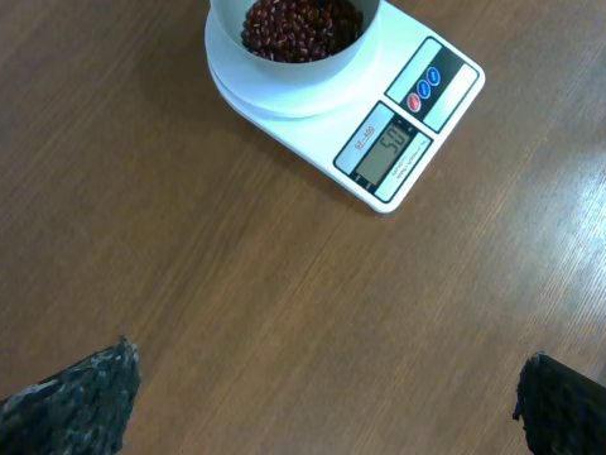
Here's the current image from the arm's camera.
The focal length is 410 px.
In this picture, how far from the camera is the spot at pixel <124, 394>? Roughly is fine.
roughly 93 millimetres

In this picture, how far from the camera is the spot at pixel <24, 200>? Roughly is fine.
roughly 364 millimetres

In this picture, how far from the camera is the spot at pixel <487, 92>? Roughly is fine.
roughly 347 millimetres

In this picture, how far from the camera is the spot at pixel <442, 364>? Roughly is fine.
roughly 308 millimetres

In this picture, how far from the camera is the spot at pixel <594, 100>? Roughly is fine.
roughly 338 millimetres

In this picture, how far from the camera is the spot at pixel <479, 109>? Roughly is fine.
roughly 345 millimetres

